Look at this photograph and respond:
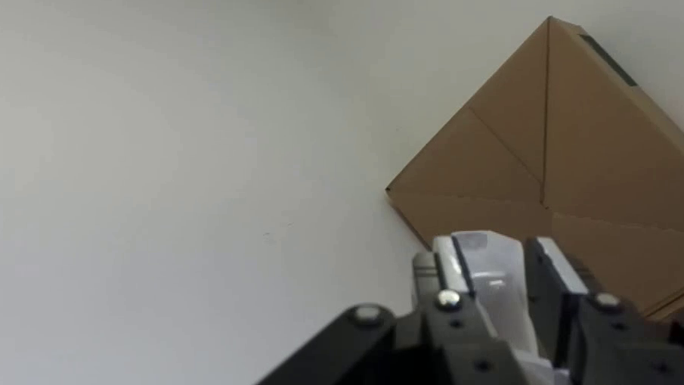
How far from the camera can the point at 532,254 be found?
0.16 meters

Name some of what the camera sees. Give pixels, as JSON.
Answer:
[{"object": "clear strip", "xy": [499, 278]}]

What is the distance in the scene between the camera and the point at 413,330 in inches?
4.82

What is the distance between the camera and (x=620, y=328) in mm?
112

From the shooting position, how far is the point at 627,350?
10.0 centimetres

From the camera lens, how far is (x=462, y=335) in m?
0.11

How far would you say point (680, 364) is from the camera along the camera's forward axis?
9.4cm

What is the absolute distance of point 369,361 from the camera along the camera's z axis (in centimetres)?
10.8

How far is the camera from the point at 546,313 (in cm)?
14.6
